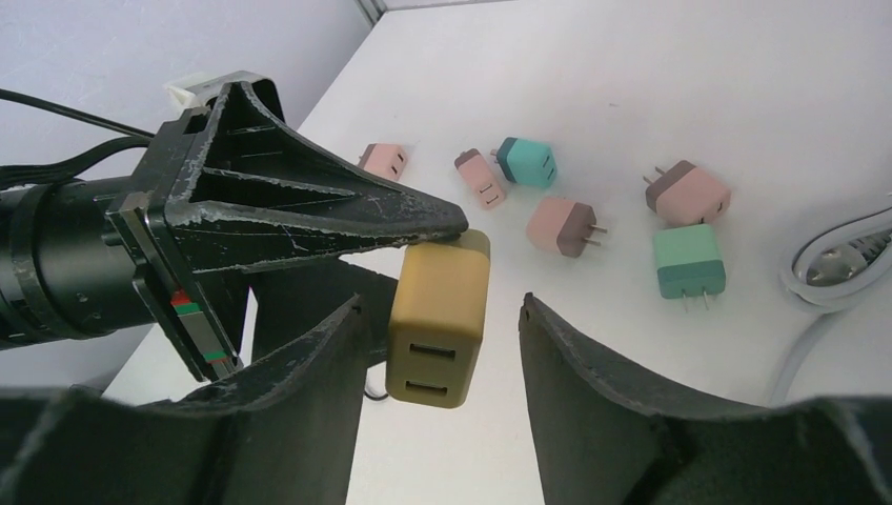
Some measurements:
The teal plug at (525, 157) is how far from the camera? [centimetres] 40.3 centimetres
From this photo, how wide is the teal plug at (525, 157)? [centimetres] 3.9 centimetres
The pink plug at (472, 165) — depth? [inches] 16.7 inches
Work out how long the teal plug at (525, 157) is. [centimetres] 5.6 centimetres
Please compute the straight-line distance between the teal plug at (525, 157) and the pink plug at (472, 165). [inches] 2.0 inches
